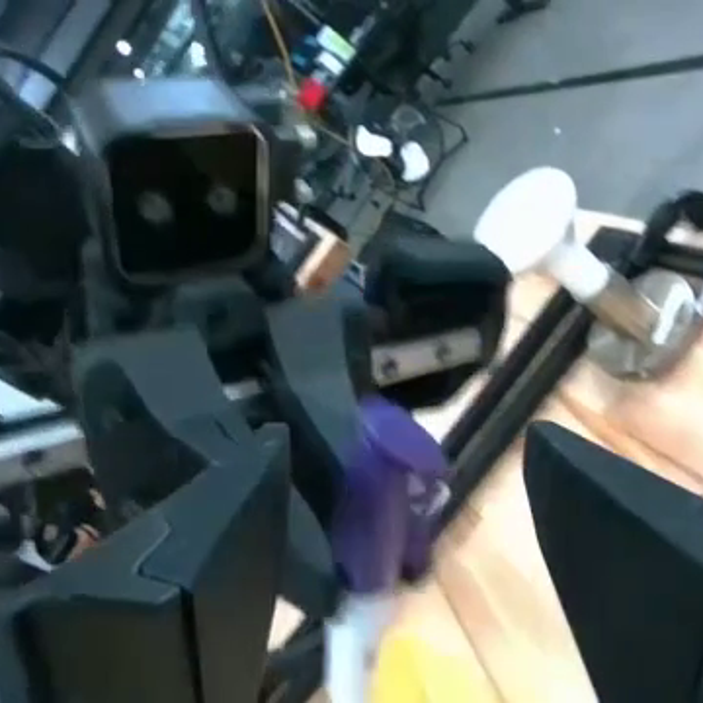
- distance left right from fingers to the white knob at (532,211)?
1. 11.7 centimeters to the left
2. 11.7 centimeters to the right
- 2.
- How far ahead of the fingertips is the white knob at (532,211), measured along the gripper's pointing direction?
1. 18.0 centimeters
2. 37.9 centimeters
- 2.
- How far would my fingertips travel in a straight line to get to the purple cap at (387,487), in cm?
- 1.0 centimeters
